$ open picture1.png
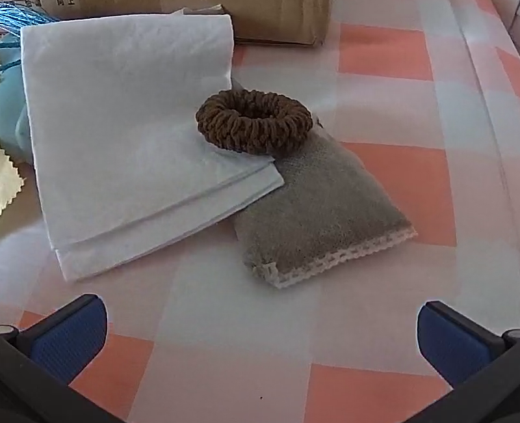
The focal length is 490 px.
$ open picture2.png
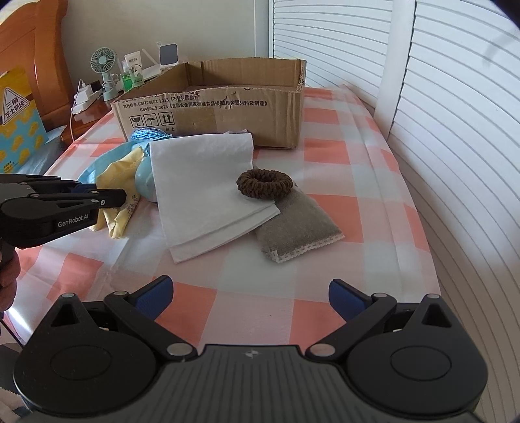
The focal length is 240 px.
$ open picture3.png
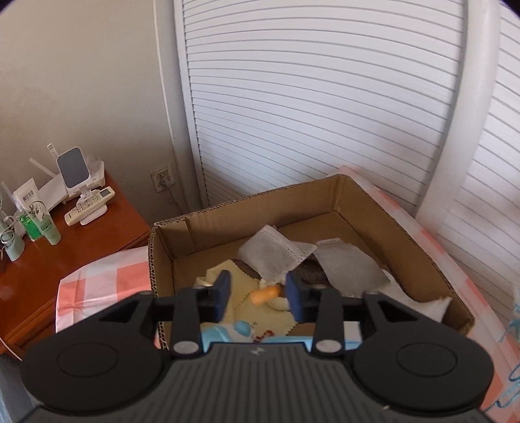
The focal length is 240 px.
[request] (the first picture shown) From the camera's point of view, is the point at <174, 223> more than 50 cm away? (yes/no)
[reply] no
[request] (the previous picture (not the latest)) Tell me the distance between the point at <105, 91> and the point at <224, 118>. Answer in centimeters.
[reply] 74
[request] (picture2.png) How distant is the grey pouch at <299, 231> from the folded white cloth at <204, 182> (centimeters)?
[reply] 10
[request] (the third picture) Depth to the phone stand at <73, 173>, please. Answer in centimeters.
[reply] 40
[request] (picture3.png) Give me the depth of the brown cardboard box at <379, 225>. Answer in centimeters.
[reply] 26
